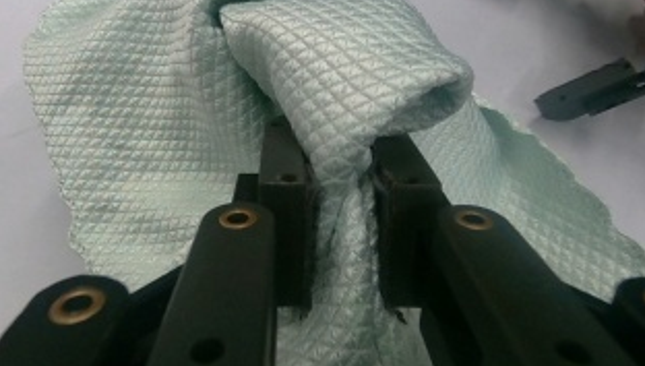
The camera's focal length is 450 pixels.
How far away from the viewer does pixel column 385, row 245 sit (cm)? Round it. approximately 8 centimetres
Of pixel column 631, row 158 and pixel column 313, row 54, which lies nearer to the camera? pixel column 313, row 54
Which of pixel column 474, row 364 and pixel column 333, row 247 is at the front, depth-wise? pixel column 474, row 364
